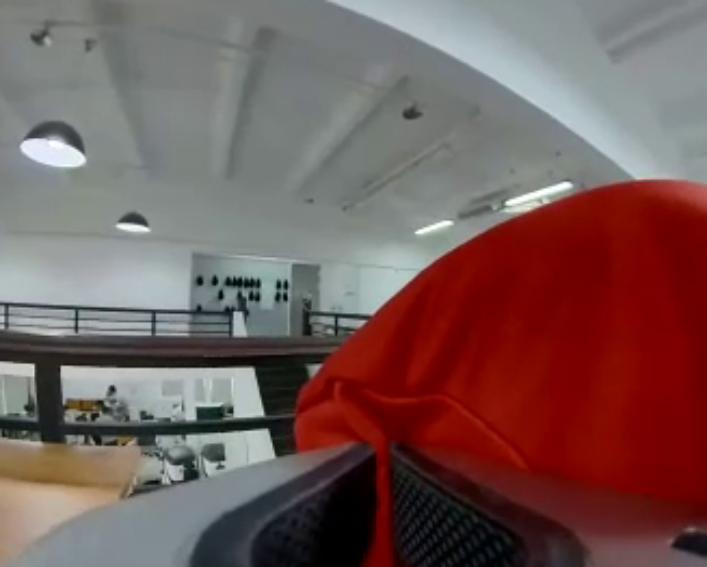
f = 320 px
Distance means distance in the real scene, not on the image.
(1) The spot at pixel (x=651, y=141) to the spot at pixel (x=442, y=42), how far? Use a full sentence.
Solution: The spot at pixel (x=651, y=141) and the spot at pixel (x=442, y=42) sit about 3.17 m from each other.
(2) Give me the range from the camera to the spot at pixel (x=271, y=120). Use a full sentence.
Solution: Seen from the camera, the spot at pixel (x=271, y=120) lies at a depth of 4.41 m.
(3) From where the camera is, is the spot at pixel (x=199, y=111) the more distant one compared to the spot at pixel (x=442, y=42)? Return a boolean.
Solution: true
